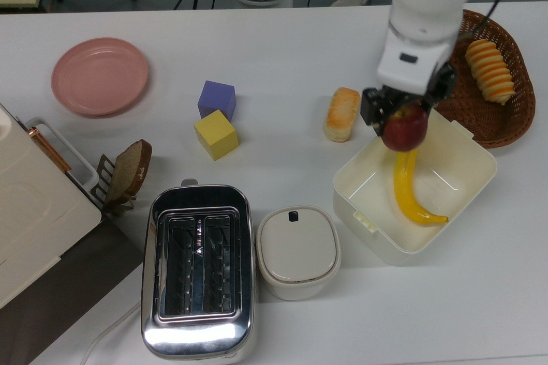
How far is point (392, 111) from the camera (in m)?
0.694
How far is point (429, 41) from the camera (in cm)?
55.0
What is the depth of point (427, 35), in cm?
54.5
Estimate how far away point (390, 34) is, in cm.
57.2
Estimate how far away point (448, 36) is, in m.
0.551
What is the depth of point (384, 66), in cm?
56.2
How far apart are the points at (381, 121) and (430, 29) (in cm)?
19.8
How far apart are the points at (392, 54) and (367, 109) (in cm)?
13.3
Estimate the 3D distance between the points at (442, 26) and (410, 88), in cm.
7.8
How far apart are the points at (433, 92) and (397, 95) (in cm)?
8.7
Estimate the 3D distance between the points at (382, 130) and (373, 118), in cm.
4.7
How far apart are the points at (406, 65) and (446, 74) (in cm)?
15.6
